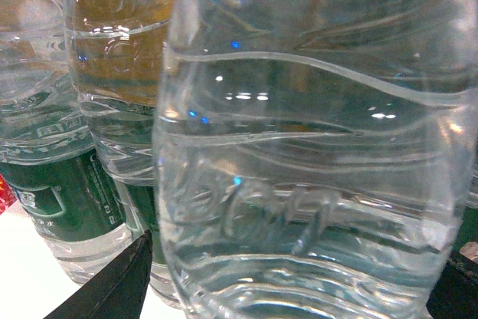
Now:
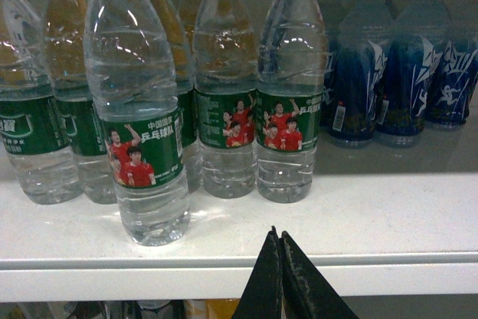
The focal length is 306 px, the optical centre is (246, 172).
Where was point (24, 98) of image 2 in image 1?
[45, 160]
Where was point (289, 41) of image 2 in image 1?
out of view
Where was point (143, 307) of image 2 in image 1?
out of view
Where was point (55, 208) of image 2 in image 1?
hidden
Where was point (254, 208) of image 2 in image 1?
out of view
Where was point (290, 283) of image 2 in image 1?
on the gripper
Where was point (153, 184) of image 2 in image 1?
out of view
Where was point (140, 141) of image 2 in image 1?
out of view
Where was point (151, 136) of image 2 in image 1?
out of view
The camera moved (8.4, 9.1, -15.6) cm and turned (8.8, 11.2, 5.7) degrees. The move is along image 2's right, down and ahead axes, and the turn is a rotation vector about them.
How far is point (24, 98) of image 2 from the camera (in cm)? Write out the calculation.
Match in image 1: (45, 160)
Lens distortion: small
With the camera's turn undone = (45, 160) rotated by (-8.8, -11.2, -5.7) degrees = (-56, 236)
Shift in y = 236 - 98 = 138 px
Pixels from centre = 236 - 172 = 64 px
Depth = (focal length * move down - pixels from centre * move ahead) / shift = (306 * 9.1 - 64 * (-15.6)) / 138 = (2784.6 - (-998.4)) / 138 = 3783 / 138 = 27.4 cm
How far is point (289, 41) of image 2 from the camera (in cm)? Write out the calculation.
Match in image 1: out of view, so can't triangulate
Estimated depth ≈ 25.4 cm
